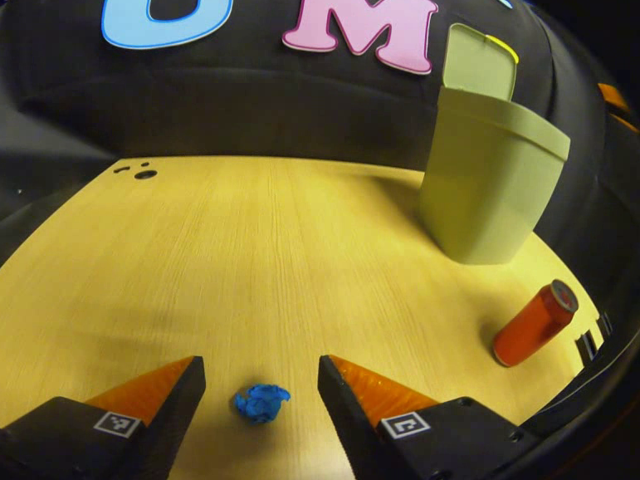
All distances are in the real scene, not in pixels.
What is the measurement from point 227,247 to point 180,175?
0.957 feet

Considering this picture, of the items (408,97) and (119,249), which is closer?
(119,249)

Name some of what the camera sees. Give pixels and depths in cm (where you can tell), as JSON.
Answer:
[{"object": "orange pop can", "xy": [534, 324]}, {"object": "blue crumpled paper", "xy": [261, 402], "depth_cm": 15.7}]

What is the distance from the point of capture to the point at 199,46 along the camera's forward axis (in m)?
0.361

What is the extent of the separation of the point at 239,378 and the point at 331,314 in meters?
0.119

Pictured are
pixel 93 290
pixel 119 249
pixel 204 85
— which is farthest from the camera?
pixel 204 85

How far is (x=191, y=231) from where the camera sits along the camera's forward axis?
341mm

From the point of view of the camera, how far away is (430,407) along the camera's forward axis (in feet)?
0.255

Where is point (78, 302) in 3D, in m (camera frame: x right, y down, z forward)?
(-0.255, 0.080, 0.191)

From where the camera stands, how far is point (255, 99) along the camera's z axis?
494 mm

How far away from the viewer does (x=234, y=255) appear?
12.49 inches

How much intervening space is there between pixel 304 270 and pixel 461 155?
1.079 ft

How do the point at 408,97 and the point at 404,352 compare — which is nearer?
the point at 404,352

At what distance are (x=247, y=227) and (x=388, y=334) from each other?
250 millimetres

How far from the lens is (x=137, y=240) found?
30.1cm

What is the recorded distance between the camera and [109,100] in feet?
1.254

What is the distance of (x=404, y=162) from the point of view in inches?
27.93

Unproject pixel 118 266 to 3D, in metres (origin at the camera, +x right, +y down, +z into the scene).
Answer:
(-0.241, 0.038, 0.252)
